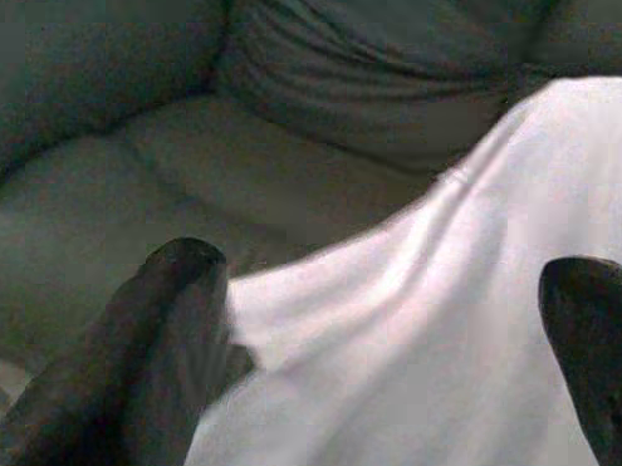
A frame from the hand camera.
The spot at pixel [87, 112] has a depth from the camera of 0.69 meters.
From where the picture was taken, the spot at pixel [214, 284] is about 0.09 meters away.
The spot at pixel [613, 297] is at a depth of 0.08 meters.
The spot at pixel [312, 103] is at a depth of 0.87 meters.
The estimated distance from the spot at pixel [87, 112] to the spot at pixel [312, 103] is 0.35 meters.
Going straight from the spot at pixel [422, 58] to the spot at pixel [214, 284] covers 0.84 meters.
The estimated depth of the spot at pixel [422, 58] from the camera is 0.85 meters.
